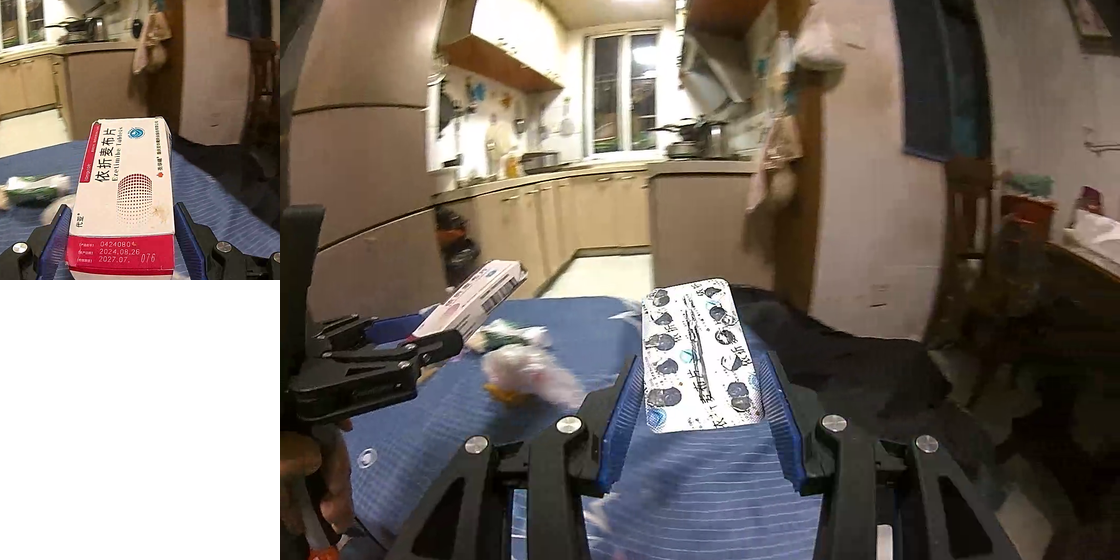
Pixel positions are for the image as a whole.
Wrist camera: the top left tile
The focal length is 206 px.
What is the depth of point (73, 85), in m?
1.116
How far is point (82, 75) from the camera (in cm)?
110.2
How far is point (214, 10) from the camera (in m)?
0.876
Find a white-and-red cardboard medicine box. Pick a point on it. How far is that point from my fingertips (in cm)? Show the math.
Where the fingertips would meet: pixel (120, 205), depth ≈ 13.1 cm
White-and-red cardboard medicine box: pixel (124, 202), depth ≈ 11.4 cm
Forward = object depth − fingertip depth = 11.4 − 13.1 = -1.7 cm
Right of the fingertips ≈ 0.2 cm
Down from the fingertips ≈ -0.6 cm
Total distance = √(forward² + right² + down²) = √((-1.7)² + 0.2² + (-0.6)²) = 1.8 cm
